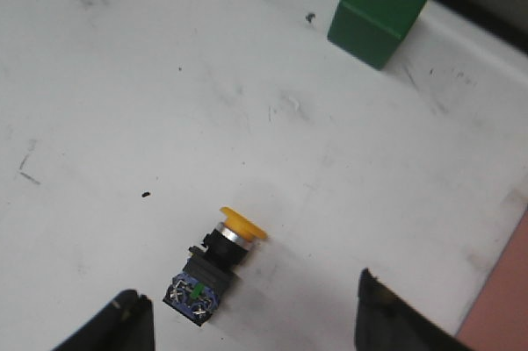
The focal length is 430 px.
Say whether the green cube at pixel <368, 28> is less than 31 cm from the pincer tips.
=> Yes
